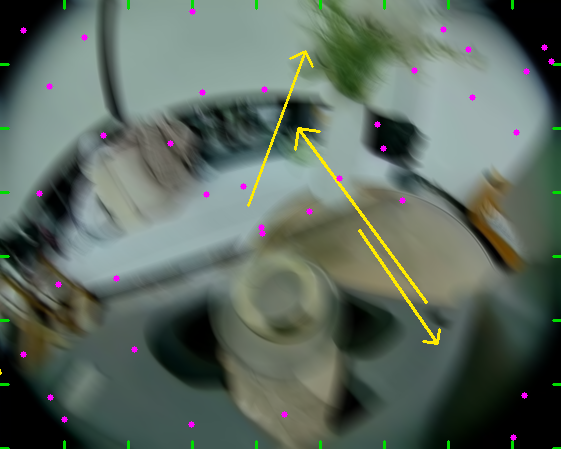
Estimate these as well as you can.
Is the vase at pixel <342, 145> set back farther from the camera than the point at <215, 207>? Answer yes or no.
No.

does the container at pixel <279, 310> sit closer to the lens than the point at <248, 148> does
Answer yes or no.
Yes.

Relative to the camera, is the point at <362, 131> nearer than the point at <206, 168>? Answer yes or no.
Yes.

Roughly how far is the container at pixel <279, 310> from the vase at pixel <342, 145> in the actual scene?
200 millimeters.

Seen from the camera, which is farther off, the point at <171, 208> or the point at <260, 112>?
The point at <260, 112>.

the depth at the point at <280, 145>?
706 millimeters.

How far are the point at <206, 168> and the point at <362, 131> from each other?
615 millimeters.

